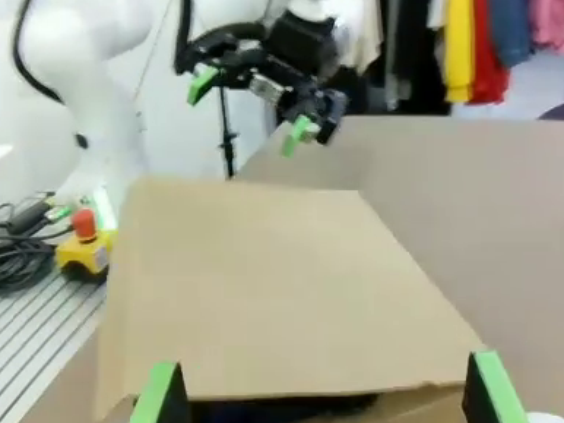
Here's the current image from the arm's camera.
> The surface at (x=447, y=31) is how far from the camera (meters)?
Roughly 1.627 m from the viewpoint.
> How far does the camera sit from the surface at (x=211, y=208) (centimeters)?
37.8 cm.
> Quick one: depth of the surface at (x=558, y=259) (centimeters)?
It's about 45.7 cm away.
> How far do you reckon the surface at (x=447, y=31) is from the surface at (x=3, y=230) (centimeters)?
Straight line: 144.1 cm.
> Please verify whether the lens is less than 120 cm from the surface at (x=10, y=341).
Yep.
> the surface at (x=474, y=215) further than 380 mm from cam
Yep.
